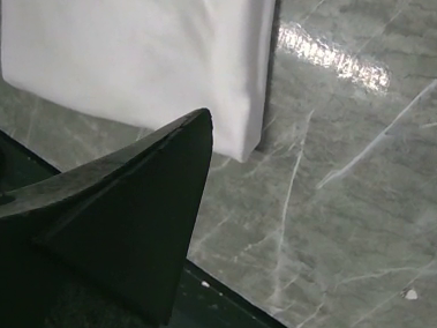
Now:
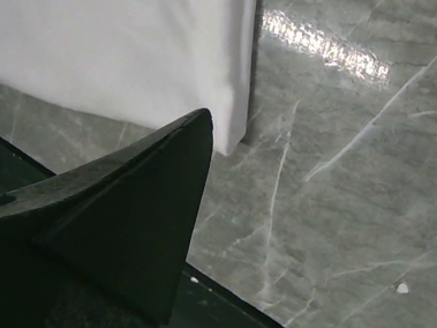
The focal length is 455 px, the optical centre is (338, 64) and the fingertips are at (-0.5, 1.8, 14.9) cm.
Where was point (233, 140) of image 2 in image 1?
[248, 148]
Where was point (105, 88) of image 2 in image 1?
[124, 95]
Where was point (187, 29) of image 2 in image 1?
[206, 38]
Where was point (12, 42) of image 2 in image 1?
[32, 48]
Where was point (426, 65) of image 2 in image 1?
out of view
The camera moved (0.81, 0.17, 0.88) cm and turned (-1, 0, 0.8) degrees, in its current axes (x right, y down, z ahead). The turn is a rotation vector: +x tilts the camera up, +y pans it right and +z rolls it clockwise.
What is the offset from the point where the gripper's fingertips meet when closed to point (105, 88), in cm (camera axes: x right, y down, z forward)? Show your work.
In image 1: (124, 95)
Lens distortion: small
Without the rotation = (124, 95) rotated by (1, 0, -0.8) degrees = (125, 90)
Parallax in x = 125 - 105 = 20 px
Pixels from centre = 125 - 338 = -213 px
Depth = (focal length * move right - pixels from centre * move ahead) / parallax = (455 * 0.81 - (-213) * 0.88) / 20 = (368.55 - (-187.44)) / 20 = 555.99 / 20 = 27.8 cm
Right of the camera ≈ -14.4 cm
Down from the camera ≈ 1.5 cm
From the fingertips = (right, down, depth) - fingertips = (-14.4, 1.5, 27.8) - (-0.5, 1.8, 14.9) = (-13.9, -0.3, 12.9) cm
Between the fingers? no
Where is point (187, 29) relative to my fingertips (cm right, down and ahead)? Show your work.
In image 1: (206, 38)
Lens distortion: small
Without the rotation = (206, 38) rotated by (1, 0, -0.8) degrees = (205, 32)
Parallax in x = 205 - 187 = 18 px
Pixels from centre = 205 - 338 = -133 px
Depth = (focal length * move right - pixels from centre * move ahead) / parallax = (455 * 0.81 - (-133) * 0.88) / 18 = (368.55 - (-117.04)) / 18 = 485.59 / 18 = 27.0 cm
Right of the camera = (x - centre x) * depth / focal length = (187 - 338) * 27.0 / 455 = -9.0 cm
Down from the camera = (y - centre y) * depth / focal length = (29 - 64) * 27.0 / 455 = -2.1 cm
From the fingertips = (right, down, depth) - fingertips = (-9.0, -2.1, 27.0) - (-0.5, 1.8, 14.9) = (-8.5, -3.9, 12.1) cm
Between the fingers? no
